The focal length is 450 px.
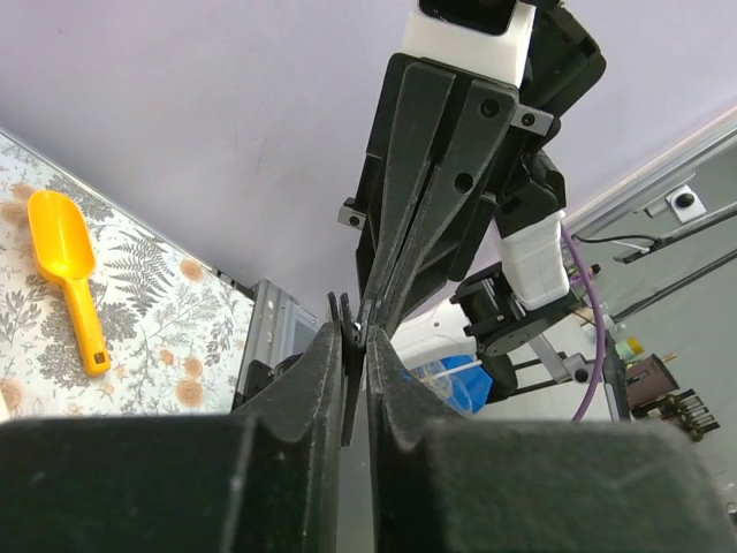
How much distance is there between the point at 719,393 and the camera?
215.6 cm

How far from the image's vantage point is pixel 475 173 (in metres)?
0.195

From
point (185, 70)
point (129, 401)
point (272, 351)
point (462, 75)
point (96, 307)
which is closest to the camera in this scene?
point (462, 75)

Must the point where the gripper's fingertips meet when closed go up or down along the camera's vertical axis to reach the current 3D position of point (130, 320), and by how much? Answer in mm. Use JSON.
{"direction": "down", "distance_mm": 34}

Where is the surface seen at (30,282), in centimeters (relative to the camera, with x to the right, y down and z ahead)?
(-37.7, 0.2, 51.2)

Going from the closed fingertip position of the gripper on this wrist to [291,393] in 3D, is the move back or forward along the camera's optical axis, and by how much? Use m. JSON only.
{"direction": "back", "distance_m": 0.062}

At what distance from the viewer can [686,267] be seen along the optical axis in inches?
102.21

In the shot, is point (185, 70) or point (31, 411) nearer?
point (31, 411)

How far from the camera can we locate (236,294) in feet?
2.549

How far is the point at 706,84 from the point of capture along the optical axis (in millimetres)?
651

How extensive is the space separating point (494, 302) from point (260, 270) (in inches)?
17.69

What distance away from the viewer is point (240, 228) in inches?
30.23

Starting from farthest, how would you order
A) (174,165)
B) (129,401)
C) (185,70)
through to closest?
(174,165) → (185,70) → (129,401)

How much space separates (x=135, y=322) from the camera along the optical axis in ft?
1.929

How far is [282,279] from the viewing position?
0.850 meters

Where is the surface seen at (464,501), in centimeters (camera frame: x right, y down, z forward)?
(0.8, 1.7, 3.5)

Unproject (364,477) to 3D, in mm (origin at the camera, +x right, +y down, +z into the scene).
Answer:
(8, 327, 750)

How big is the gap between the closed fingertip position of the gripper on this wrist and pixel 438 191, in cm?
8.1

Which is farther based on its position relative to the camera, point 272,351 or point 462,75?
point 272,351

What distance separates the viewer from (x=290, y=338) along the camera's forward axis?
817 mm

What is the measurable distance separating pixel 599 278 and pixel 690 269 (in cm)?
50.5

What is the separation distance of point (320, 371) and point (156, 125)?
0.665 m

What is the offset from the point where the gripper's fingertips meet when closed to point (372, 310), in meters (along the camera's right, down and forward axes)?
(0.007, -0.006, 0.032)

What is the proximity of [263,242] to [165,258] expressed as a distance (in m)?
0.165

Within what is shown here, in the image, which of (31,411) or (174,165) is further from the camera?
(174,165)

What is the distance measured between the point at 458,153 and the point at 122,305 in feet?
1.759

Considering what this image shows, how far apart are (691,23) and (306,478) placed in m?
0.794
